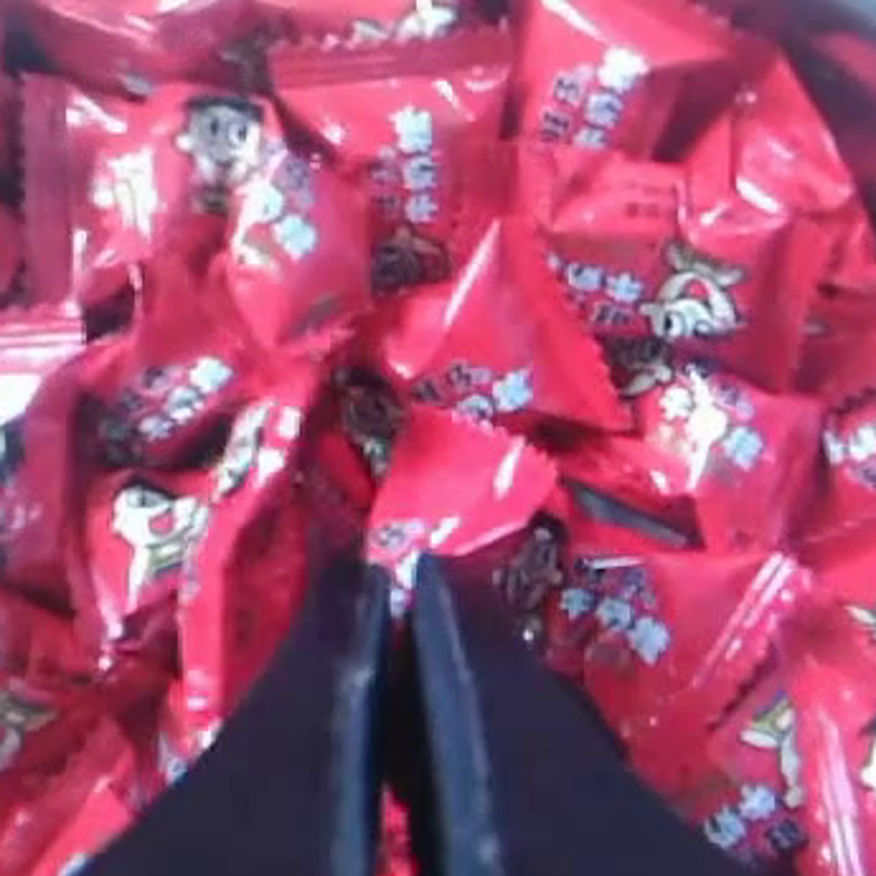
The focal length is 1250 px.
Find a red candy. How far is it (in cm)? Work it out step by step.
Pixel: (402, 112)
Endpoints: (389, 47), (412, 282)
Apparent span = √((412 - 389)² + (282 - 47)²) = 236 px
Actual span ≈ 2.9 cm
Depth = focal length × actual span / apparent span = 1250 × 2.9 / 236 = 15.4 cm
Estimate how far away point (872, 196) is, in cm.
15.1
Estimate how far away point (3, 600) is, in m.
0.146
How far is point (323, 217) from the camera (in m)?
0.146
